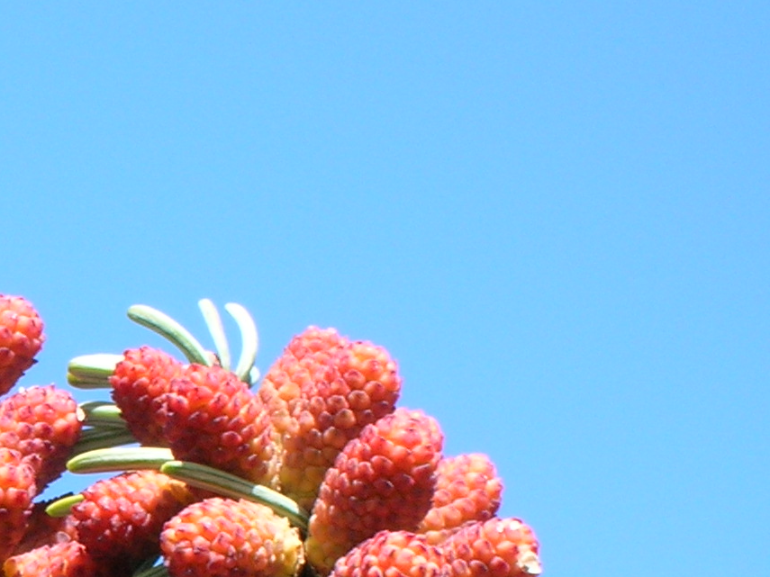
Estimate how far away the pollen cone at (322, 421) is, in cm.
47.5
